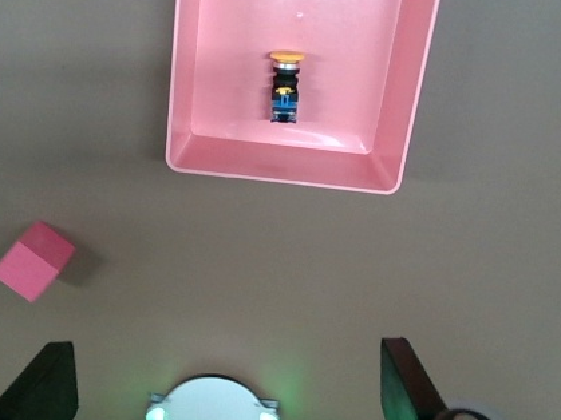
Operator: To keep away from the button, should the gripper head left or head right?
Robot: left
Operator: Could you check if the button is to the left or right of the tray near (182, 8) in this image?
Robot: right
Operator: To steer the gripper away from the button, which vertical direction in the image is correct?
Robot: down
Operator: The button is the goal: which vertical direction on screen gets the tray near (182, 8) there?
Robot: down
